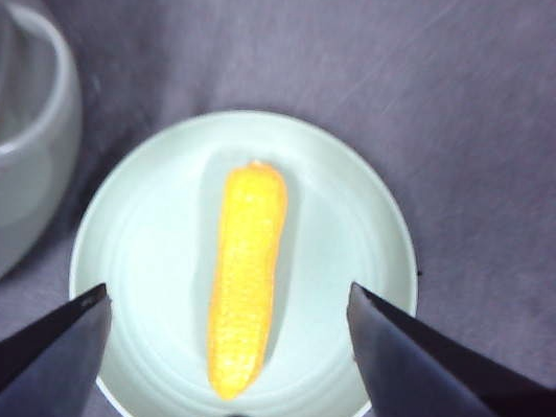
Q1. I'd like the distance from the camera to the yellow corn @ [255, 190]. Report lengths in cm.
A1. The yellow corn sits about 26.9 cm away.

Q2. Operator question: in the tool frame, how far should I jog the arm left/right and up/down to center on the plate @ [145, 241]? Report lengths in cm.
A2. Move the gripper 5.4 cm left and 6.0 cm down.

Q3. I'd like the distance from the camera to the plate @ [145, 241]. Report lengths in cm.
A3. The plate sits about 30.3 cm away.

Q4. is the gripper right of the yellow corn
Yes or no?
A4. No.

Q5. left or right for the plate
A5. Left, that's it.

